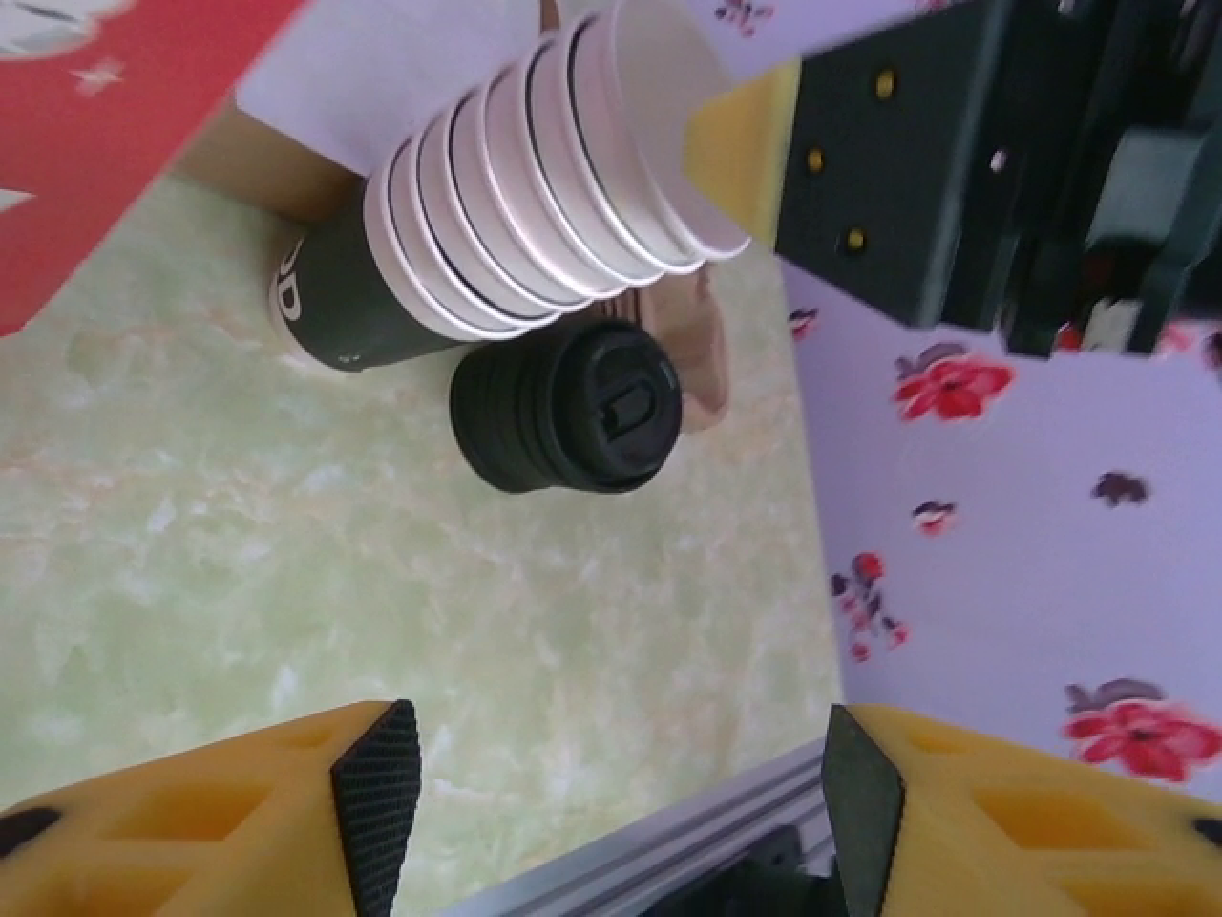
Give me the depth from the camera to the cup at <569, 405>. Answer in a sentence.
The cup at <569, 405> appears at a camera distance of 351 mm.
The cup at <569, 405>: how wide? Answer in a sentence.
The width across the cup at <569, 405> works out to 79 mm.
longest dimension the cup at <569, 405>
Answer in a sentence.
A ruler laid along the cup at <569, 405> would read about 125 mm.
